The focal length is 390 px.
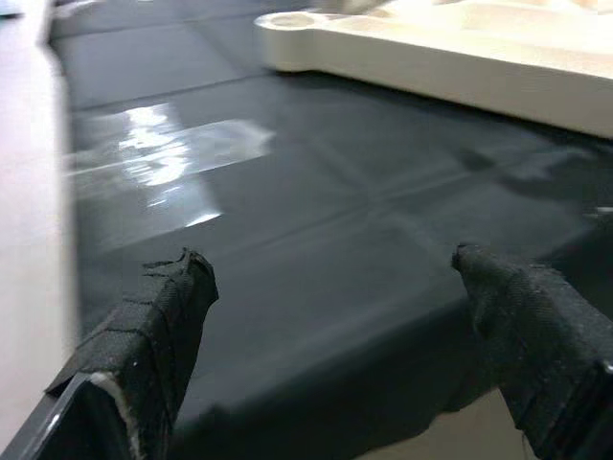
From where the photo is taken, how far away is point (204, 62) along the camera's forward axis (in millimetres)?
357

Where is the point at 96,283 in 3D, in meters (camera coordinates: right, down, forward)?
(-0.089, 0.023, 0.163)

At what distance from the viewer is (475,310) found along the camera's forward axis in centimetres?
9.6

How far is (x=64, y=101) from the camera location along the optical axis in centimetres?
30.0

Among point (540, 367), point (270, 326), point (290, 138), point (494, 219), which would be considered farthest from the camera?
point (290, 138)

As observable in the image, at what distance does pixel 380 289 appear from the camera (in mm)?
164

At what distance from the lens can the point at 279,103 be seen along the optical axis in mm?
296

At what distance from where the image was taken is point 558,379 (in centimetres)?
6.5

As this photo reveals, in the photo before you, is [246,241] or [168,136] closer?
[246,241]

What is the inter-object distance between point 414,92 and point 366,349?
226 millimetres

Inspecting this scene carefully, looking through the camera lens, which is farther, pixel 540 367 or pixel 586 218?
pixel 586 218

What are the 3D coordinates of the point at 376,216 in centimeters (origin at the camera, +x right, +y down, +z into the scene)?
(3.6, -0.6, 20.0)

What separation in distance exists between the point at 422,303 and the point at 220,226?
4.03 inches

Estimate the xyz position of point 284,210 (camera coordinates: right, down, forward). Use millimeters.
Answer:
(-12, -9, 203)

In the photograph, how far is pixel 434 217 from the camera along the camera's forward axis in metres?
0.199

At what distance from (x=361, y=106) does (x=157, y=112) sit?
0.151 meters

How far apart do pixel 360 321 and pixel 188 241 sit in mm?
90

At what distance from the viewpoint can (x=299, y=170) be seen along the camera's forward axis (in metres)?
0.231

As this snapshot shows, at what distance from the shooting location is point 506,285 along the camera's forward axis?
0.081 meters

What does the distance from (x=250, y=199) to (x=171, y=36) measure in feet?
0.981

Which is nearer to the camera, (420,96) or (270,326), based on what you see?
(270,326)

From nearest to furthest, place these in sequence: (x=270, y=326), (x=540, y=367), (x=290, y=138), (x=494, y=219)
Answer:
(x=540, y=367) < (x=270, y=326) < (x=494, y=219) < (x=290, y=138)

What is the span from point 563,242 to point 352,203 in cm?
10.4
